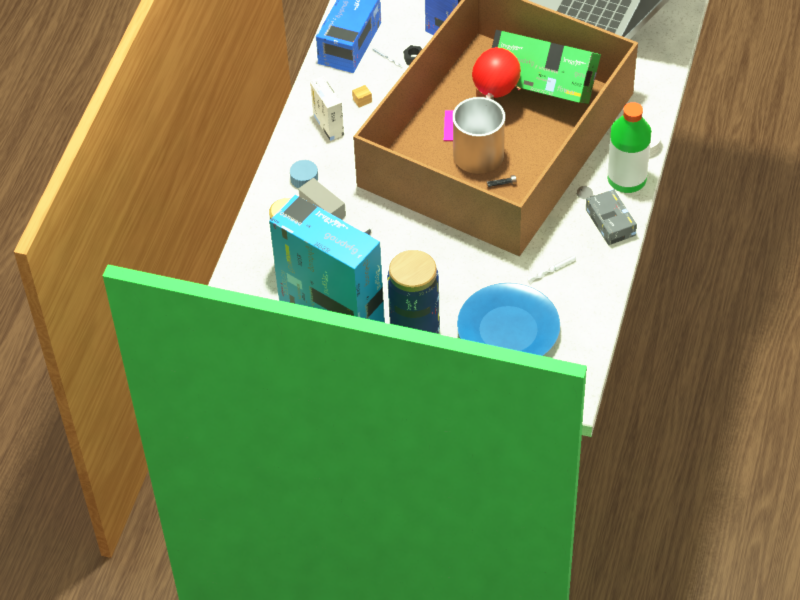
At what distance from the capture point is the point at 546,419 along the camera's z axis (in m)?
2.670

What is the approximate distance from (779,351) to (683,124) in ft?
2.036

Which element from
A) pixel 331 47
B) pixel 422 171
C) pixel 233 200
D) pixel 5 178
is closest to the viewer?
pixel 422 171

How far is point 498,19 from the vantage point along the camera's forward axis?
341.0 cm

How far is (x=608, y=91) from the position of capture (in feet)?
10.624

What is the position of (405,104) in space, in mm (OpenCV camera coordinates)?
(9, -320, 3299)

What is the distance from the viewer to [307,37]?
452.7 cm

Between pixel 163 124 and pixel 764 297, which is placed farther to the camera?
pixel 764 297

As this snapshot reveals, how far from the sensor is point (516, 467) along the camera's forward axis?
278.3 cm

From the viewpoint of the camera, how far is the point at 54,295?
3.162 metres

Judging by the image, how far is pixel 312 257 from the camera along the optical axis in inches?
114.95

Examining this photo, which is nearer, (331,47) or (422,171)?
(422,171)

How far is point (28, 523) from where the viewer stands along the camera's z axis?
3774 mm

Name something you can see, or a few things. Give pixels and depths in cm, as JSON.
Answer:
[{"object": "plate", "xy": [510, 318], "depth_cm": 309.0}, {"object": "block", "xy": [362, 96], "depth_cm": 335.5}]

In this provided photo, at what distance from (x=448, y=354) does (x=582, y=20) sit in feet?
3.412

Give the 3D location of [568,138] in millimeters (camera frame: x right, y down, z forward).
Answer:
(264, -253, 3155)

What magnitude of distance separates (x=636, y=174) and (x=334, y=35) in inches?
22.48

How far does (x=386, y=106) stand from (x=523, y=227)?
30.9cm
